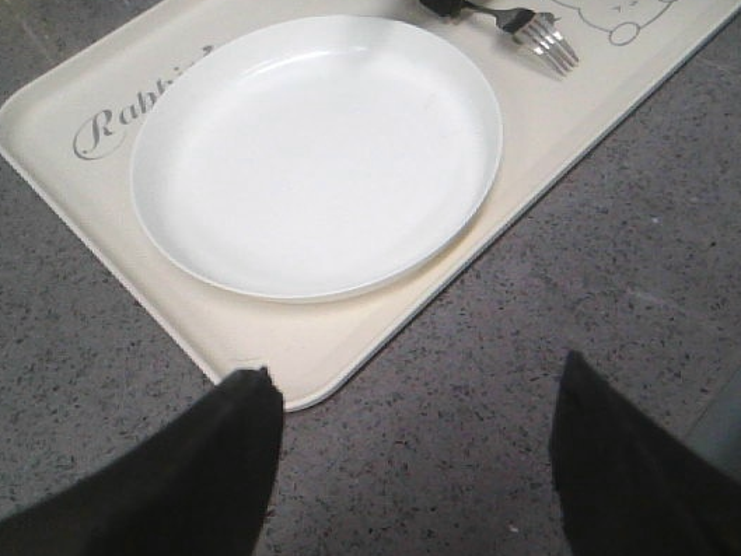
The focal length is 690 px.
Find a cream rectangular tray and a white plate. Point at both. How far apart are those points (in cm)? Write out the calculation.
Cream rectangular tray: pixel (66, 130), depth ≈ 38.7 cm
White plate: pixel (324, 151), depth ≈ 35.9 cm
Gap across the image ≈ 14.8 cm
Depth gap = 38.7 - 35.9 = 2.8 cm
Total distance = √(gap across the image² + depth gap²) = √(14.8² + 2.8²) = 15.1 cm
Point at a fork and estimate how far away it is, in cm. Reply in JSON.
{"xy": [532, 30], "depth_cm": 38.6}
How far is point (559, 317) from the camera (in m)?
0.301
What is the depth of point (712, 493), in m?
0.080
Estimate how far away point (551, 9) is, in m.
0.410
